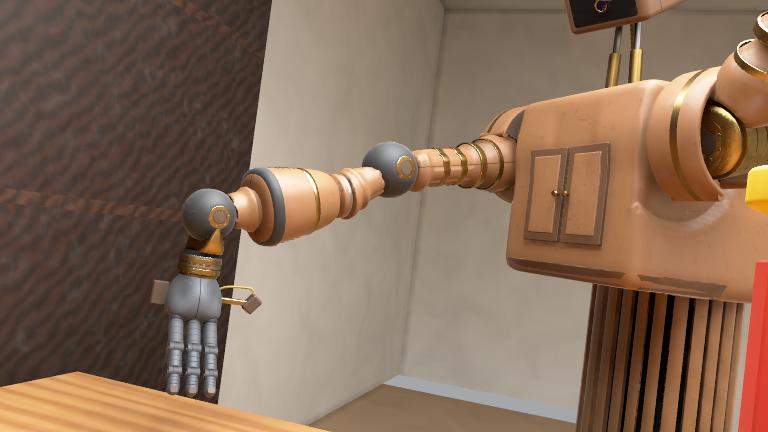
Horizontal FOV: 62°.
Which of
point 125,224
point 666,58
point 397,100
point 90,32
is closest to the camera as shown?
point 90,32

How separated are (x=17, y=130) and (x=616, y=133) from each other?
102.1 cm

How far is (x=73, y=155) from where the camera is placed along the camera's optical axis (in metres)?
1.254

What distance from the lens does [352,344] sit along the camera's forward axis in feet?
13.317

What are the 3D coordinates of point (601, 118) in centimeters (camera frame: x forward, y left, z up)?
(104.1, -35.4, 15.9)

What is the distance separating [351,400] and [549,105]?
10.950ft

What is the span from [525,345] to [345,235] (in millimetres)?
1903

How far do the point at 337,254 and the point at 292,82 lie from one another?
111.7cm

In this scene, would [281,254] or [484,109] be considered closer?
[281,254]

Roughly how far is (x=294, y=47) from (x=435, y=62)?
2436mm

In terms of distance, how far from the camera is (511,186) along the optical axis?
126.6 centimetres

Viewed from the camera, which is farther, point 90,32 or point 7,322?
point 90,32

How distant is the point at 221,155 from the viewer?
1.731m

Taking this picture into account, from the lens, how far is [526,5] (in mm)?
4954

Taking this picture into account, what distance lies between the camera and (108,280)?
1.381m

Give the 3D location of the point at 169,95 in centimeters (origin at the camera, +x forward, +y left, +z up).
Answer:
(150.4, 50.4, 28.3)

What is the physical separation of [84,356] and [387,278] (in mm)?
3321

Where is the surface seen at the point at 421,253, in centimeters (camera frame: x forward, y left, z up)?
(515.0, -30.2, -30.2)

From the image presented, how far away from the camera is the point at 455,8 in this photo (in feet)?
17.072

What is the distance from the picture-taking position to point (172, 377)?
806mm

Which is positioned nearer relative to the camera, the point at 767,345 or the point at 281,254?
the point at 767,345

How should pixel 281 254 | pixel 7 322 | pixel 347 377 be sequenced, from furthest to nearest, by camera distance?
pixel 347 377 > pixel 281 254 > pixel 7 322

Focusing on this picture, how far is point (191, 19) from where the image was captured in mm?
1549
